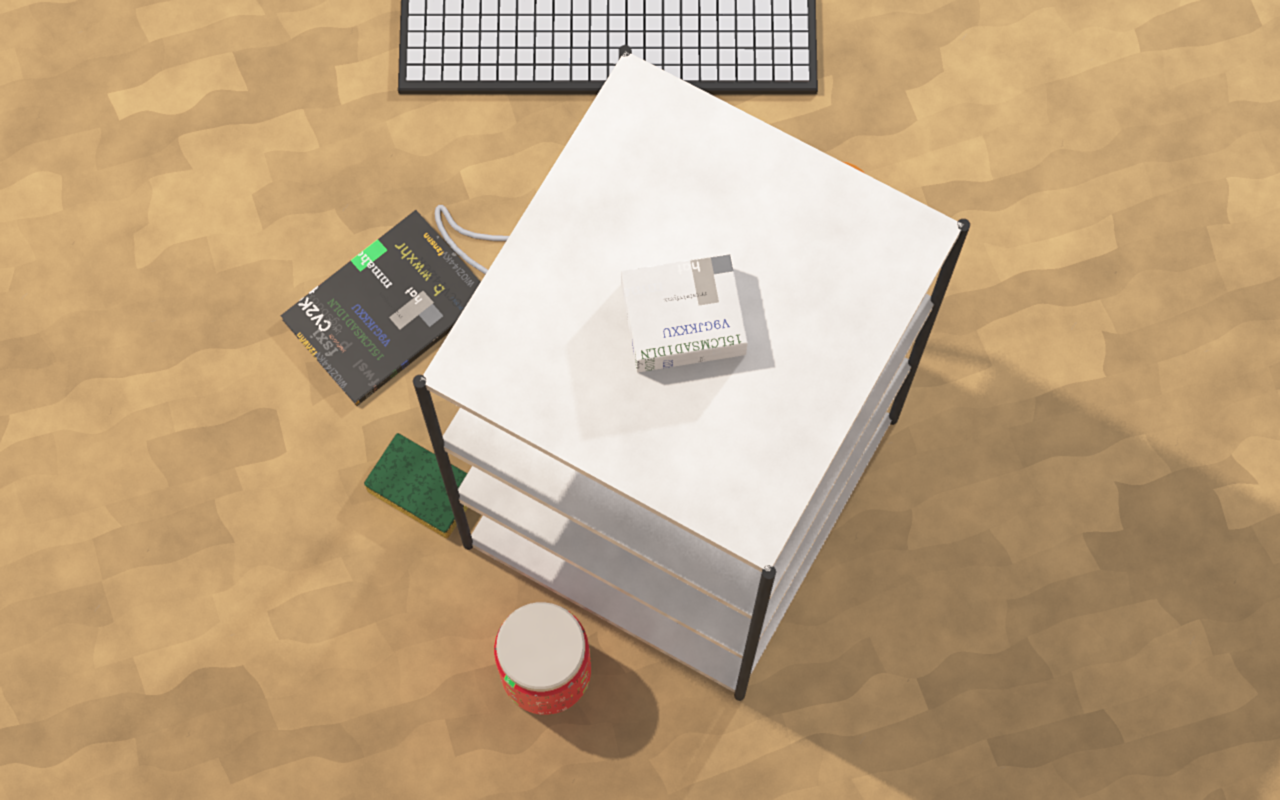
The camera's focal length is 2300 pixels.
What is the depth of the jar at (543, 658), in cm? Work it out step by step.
Physical size: about 8.3 cm
Edge pixels: (497, 666), (588, 651)
Size in pixels = sqrt((588 - 497)^2 + (666 - 651)^2) = 92 px
Depth = focal length * physical size / size in pixels = 2300 * 8.3 / 92 = 207.5 cm
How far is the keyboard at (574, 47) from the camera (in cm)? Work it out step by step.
Physical size: about 43.3 cm
Edge pixels: (399, 47), (816, 47)
Size in pixels = 816 - 399 = 417 px
Depth = focal length * physical size / size in pixels = 2300 * 43.3 / 417 = 238.8 cm
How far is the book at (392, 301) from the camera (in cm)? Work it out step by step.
Physical size: about 17.5 cm
Edge pixels: (318, 360), (454, 252)
Size in pixels = sqrt((454 - 318)^2 + (360 - 252)^2) = 174 px
Depth = focal length * physical size / size in pixels = 2300 * 17.5 / 174 = 231.3 cm
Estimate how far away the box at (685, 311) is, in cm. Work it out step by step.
Physical size: about 8.5 cm
Edge pixels: (628, 321), (739, 303)
Size in pixels = sqrt((739 - 628)^2 + (321 - 303)^2) = 112 px
Depth = focal length * physical size / size in pixels = 2300 * 8.5 / 112 = 174.6 cm
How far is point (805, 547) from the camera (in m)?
2.056
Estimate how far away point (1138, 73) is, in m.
2.395
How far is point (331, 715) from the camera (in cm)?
219.5
